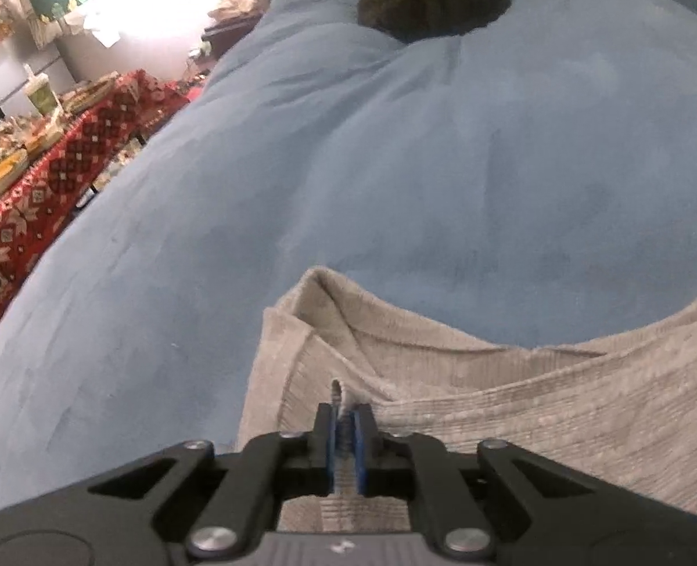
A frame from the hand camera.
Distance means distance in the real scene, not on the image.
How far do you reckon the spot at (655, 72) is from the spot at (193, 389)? The actual distance between the spot at (655, 72) and the spot at (193, 389) is close to 45.7 cm.
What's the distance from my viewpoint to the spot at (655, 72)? The camera sees the spot at (655, 72) at a depth of 29.0 cm.
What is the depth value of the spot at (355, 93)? Measured from the camera, the spot at (355, 93) is 41.4 cm away.
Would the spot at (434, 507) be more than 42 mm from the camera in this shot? yes
